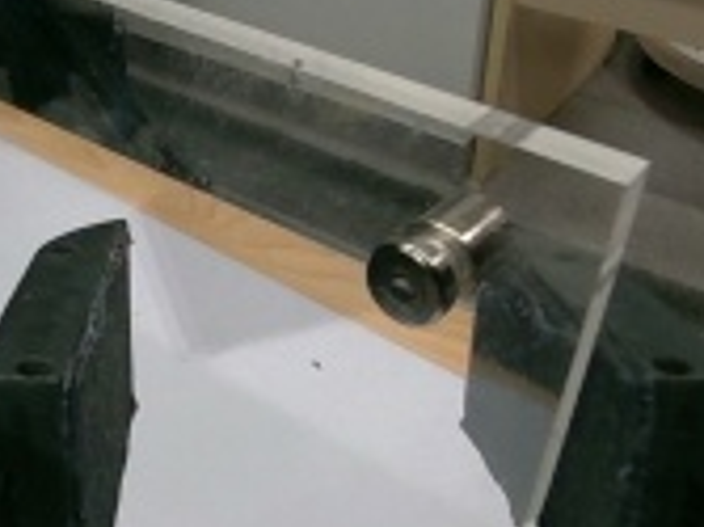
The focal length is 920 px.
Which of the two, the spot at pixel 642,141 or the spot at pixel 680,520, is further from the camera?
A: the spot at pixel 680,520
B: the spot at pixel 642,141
B
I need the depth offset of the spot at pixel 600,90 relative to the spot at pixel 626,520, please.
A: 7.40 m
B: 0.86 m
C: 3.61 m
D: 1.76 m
D
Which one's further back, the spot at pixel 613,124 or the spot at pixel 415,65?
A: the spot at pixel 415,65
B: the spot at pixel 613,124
B
